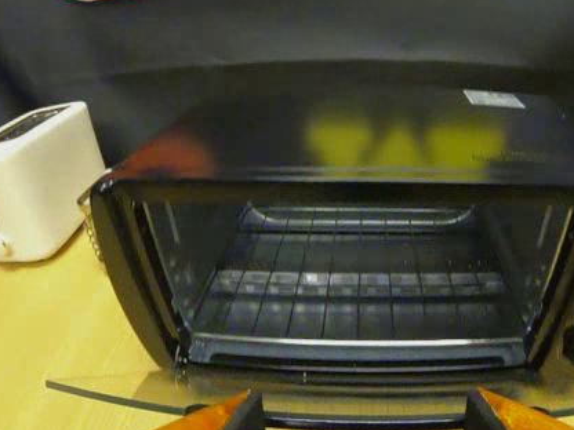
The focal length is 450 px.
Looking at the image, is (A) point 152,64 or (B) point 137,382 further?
(A) point 152,64

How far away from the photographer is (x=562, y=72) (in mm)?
532

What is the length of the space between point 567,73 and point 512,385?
545mm

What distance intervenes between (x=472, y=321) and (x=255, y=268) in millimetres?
170

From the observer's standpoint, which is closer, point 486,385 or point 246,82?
point 486,385

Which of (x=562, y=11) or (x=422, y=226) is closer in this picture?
(x=422, y=226)

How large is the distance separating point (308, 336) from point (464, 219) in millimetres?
201

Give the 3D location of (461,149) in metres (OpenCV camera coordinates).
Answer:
(0.086, -0.038, 0.206)

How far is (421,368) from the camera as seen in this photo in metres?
0.250

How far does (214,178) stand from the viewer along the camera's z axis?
0.648ft

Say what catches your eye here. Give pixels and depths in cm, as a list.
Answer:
- electric oven (380, 272): 32.9 cm

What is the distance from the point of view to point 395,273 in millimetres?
327

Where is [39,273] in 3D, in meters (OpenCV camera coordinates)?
(-0.282, 0.070, 0.436)

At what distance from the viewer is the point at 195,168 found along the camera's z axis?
21.1 cm

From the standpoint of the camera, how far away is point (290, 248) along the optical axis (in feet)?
1.210

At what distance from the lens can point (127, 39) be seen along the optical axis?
23.64 inches

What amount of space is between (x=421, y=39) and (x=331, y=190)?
0.481 meters

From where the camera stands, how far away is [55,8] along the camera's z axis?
0.581 meters
